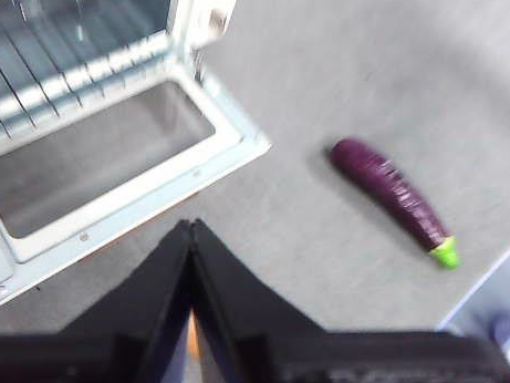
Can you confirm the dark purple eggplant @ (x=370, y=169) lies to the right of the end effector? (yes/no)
Yes
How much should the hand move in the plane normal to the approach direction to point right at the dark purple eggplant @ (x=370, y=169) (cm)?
18.8 cm right and 14.8 cm down
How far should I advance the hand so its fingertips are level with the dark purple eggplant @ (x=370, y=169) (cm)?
Roughly 37.7 cm
